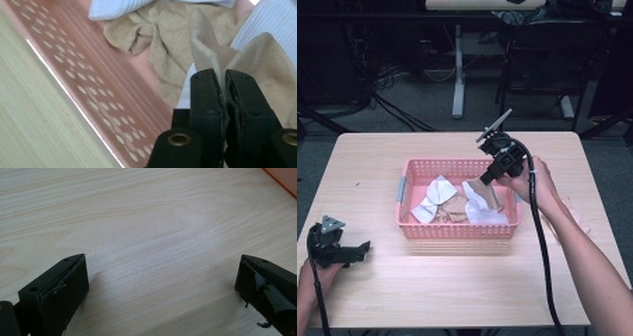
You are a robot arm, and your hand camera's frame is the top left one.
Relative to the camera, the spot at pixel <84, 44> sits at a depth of 0.292 m.
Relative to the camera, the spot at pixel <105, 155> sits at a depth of 0.278 m.
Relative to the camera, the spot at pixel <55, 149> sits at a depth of 0.292 m.
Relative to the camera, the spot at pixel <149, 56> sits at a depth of 0.257 m.
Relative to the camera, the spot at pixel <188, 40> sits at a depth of 0.244 m.
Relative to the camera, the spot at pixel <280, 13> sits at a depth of 0.236 m.
